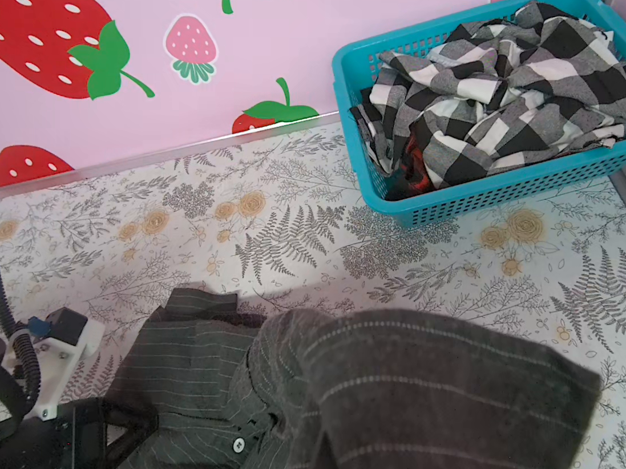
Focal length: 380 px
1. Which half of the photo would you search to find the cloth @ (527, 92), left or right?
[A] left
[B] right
B
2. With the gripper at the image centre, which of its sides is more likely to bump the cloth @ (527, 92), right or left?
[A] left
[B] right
B
